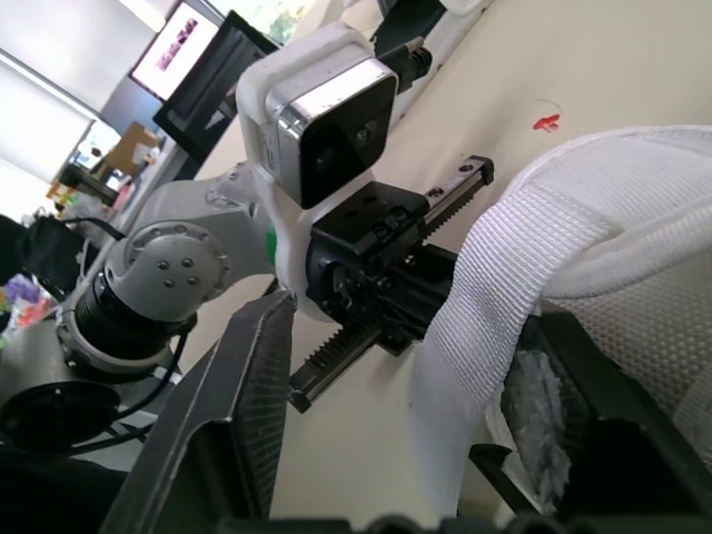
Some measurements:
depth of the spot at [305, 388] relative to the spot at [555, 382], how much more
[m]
around 0.093 m
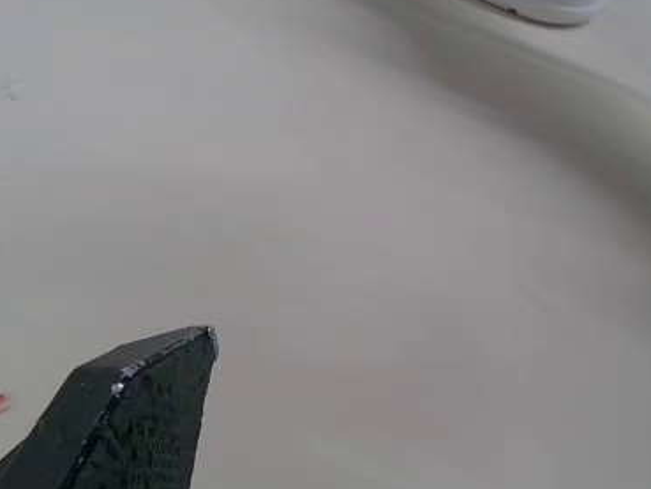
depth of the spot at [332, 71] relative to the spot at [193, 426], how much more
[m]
around 0.214 m
